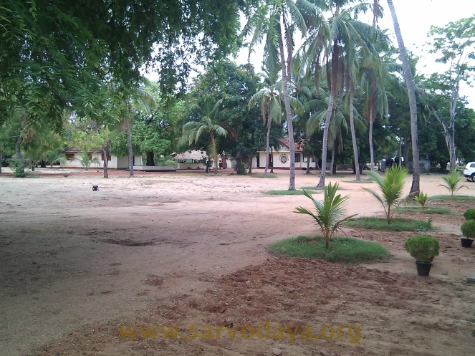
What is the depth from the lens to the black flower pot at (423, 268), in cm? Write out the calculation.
Edge pixels: (415, 264), (432, 264)
Actual size parallel to the image plane ≈ 26.4 cm
Size in pixels = 432 − 415 = 17 px
Focal length ≈ 370 px
Depth = focal length × actual size ÷ size in pixels = 370 × 26.4 ÷ 17 = 574.6 cm
